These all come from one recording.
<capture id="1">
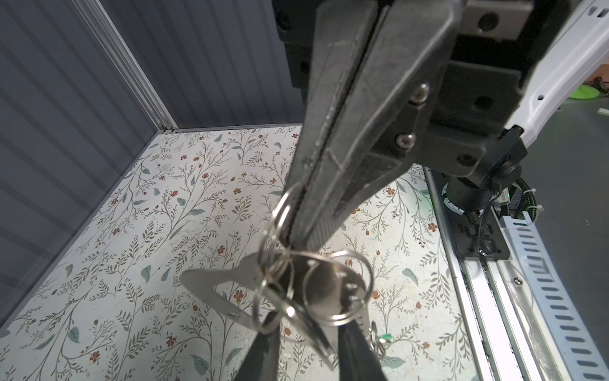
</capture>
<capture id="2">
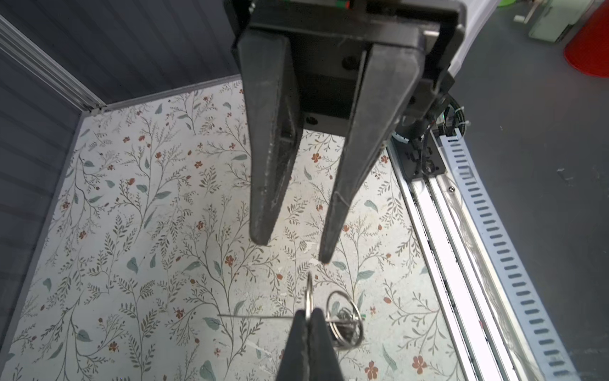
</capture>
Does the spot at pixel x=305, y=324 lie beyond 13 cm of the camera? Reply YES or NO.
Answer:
NO
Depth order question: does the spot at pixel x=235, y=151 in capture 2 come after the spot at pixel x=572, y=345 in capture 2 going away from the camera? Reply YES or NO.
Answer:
YES
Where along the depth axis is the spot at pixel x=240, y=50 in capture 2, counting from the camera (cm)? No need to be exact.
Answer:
10
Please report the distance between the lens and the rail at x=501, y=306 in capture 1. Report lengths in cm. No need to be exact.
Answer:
31
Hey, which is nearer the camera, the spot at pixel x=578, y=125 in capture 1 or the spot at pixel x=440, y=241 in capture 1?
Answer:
spot at pixel x=440, y=241 in capture 1
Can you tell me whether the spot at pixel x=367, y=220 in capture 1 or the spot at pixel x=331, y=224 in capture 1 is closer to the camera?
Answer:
spot at pixel x=331, y=224 in capture 1
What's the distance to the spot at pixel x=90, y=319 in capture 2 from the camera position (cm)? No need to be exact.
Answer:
41
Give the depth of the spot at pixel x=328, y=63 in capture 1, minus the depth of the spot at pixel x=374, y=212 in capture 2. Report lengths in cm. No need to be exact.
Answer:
-33
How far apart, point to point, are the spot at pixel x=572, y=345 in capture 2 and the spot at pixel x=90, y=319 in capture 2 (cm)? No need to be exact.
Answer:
71
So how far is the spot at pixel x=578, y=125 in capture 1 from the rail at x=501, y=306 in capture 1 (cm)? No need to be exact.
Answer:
43
